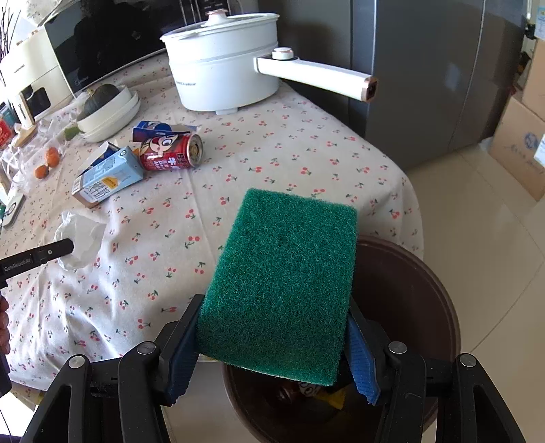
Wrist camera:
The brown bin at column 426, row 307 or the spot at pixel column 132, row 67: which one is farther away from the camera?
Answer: spot at pixel column 132, row 67
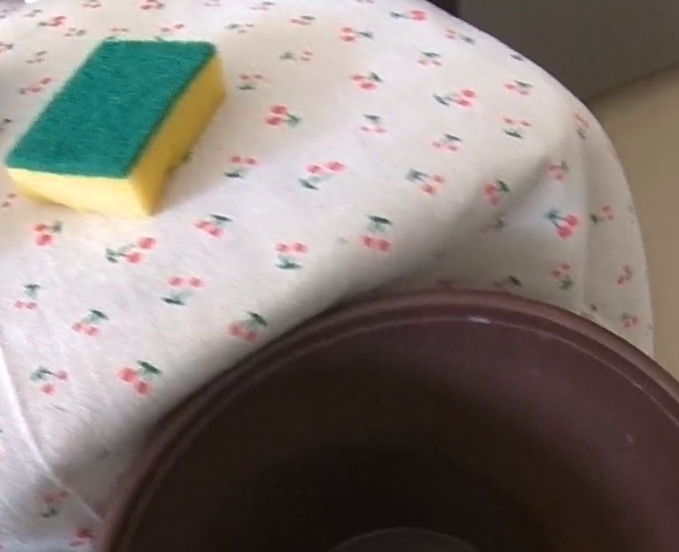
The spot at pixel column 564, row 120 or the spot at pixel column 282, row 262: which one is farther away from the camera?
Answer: spot at pixel column 564, row 120
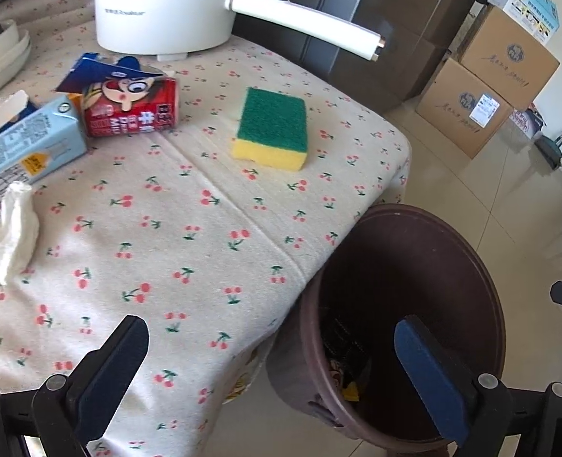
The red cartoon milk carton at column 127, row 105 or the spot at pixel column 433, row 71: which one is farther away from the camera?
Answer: spot at pixel column 433, row 71
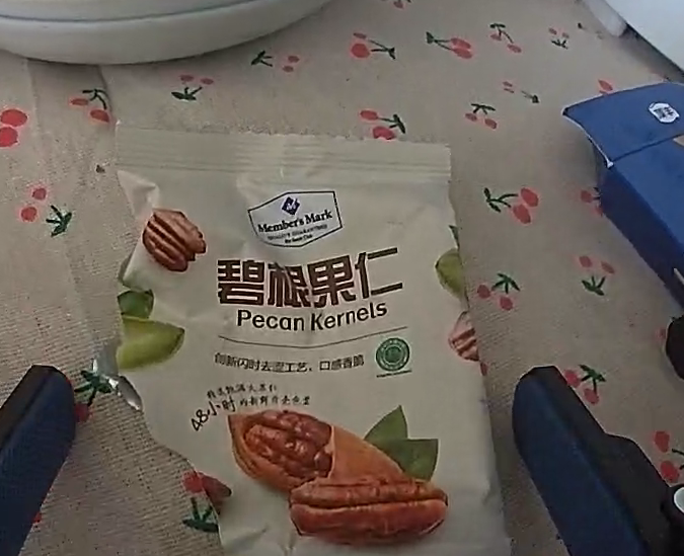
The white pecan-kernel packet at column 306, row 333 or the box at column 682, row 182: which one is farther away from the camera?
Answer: box
